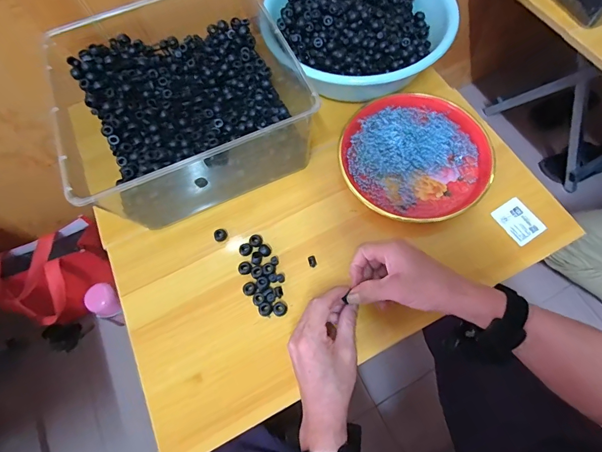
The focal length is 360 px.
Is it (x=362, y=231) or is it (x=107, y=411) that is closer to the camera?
(x=362, y=231)

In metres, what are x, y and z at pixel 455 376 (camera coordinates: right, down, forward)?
(0.221, 0.214, 0.516)

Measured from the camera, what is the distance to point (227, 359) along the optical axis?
1.520 ft

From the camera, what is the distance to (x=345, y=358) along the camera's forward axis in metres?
0.389

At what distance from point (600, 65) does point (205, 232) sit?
27.76 inches

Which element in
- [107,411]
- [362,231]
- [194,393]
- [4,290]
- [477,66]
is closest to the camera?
[194,393]

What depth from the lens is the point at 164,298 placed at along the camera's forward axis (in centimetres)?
49.0

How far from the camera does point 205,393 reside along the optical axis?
0.446m

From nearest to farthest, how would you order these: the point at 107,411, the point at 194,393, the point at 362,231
1. the point at 194,393
2. the point at 362,231
3. the point at 107,411

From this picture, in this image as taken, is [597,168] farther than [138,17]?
Yes

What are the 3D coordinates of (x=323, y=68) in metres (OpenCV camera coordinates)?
(0.034, -0.238, 0.534)

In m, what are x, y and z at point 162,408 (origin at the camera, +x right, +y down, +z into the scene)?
(-0.153, 0.201, 0.428)

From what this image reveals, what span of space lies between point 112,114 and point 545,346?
599 millimetres

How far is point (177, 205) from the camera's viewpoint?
1.684 ft

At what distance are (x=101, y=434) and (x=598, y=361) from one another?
96.1cm

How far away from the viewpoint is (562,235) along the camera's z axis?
47.2 centimetres

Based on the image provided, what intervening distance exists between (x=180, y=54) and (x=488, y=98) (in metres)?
0.914

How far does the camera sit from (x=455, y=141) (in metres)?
0.518

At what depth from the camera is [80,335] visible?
948mm

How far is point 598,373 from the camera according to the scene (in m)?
0.324

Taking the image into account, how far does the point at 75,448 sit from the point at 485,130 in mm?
1040

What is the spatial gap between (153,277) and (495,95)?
103.7 centimetres

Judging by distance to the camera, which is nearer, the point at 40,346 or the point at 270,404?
the point at 270,404
